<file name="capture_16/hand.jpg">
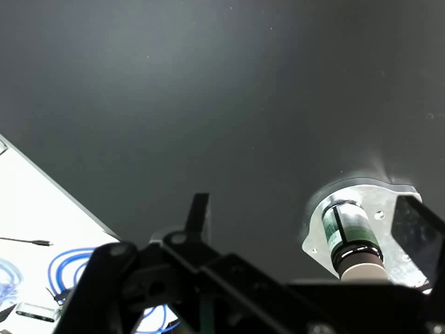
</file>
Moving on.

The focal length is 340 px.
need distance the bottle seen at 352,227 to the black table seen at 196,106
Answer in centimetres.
25.7 cm
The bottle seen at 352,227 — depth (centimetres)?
43.3 cm
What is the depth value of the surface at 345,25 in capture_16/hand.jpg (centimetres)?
38.3 cm
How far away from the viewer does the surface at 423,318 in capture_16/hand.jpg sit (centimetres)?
7.1 cm
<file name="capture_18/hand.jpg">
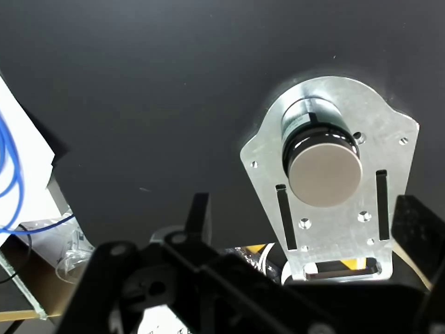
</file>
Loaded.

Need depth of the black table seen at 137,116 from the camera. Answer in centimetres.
40.5 cm
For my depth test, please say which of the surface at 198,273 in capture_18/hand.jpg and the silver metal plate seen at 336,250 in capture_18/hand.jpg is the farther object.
The silver metal plate seen at 336,250 in capture_18/hand.jpg
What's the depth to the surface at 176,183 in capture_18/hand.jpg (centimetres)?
43.8 cm
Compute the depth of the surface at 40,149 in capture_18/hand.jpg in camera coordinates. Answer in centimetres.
44.1 cm
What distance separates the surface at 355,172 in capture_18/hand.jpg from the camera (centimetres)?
24.8 cm
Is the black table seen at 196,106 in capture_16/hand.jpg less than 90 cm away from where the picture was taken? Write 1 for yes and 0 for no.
1
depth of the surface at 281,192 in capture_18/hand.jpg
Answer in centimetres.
39.8 cm
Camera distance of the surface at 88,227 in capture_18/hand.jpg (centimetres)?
49.4 cm
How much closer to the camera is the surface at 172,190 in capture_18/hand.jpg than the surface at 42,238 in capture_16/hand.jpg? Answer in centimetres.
18.8 cm
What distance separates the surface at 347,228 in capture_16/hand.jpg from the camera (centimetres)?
43.4 cm
